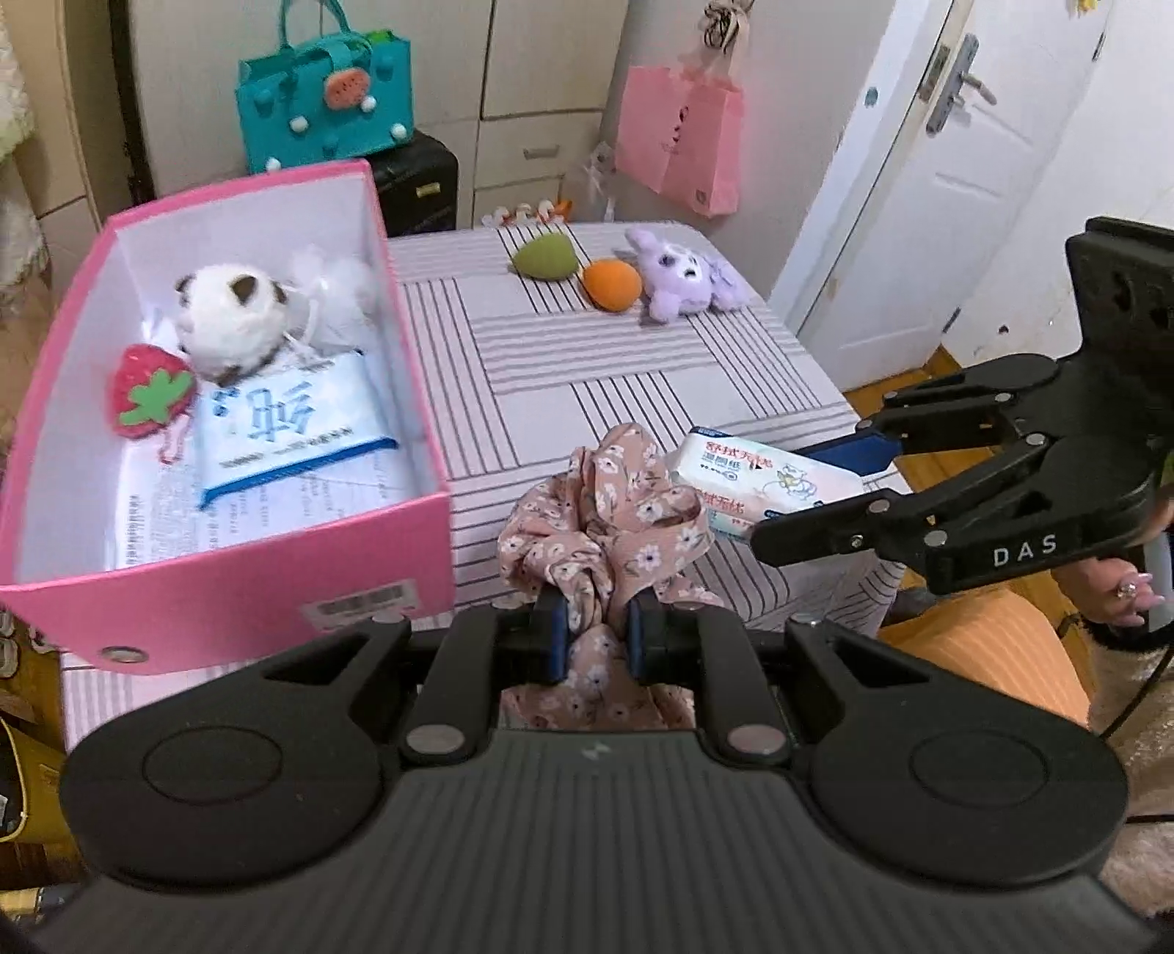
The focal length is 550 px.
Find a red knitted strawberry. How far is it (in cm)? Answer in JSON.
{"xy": [152, 385], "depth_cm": 26.0}
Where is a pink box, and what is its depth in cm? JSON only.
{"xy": [242, 601], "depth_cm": 17.2}
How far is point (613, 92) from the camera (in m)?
1.135
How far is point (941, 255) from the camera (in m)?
1.111
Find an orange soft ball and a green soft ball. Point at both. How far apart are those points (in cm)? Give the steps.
Orange soft ball: at (613, 282), depth ≈ 41.6 cm
Green soft ball: at (548, 256), depth ≈ 42.8 cm
Offset across the image ≈ 5.9 cm
Depth offset = 42.8 − 41.6 = 1.2 cm
Total distance = √(offset across the image² + depth offset²) = √(5.9² + 1.2²) = 6.0 cm
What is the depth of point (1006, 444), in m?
0.170
